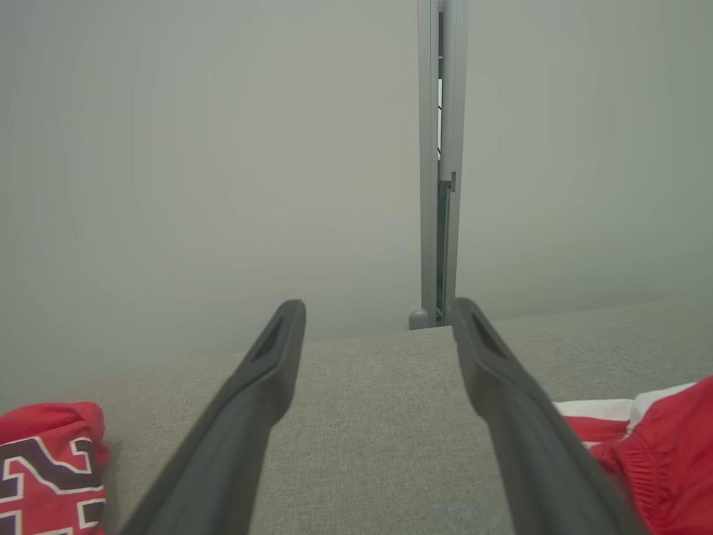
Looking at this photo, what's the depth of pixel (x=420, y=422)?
29.1 centimeters
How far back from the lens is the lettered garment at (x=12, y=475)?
21.1 centimeters
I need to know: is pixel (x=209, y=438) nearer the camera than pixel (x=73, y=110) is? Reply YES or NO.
YES
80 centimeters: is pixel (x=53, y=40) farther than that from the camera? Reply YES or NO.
NO
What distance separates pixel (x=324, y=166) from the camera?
62.5 centimeters
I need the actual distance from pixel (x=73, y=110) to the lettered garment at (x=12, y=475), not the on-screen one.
56.6 centimeters
